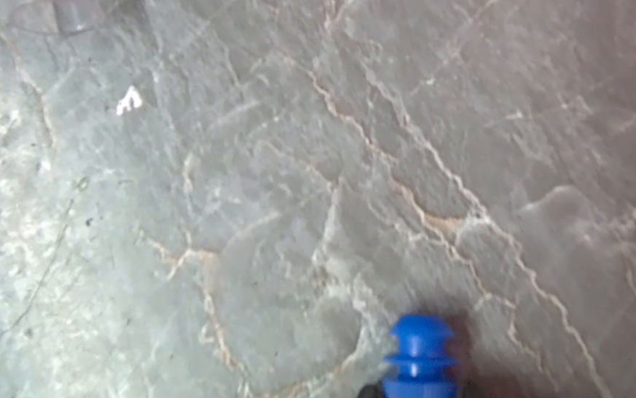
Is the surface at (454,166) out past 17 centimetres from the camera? Nope
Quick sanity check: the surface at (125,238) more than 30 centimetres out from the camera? Nope
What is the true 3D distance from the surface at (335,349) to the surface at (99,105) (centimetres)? 6.8
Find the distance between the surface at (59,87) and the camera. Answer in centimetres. 11.4
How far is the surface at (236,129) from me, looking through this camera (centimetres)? 10.9
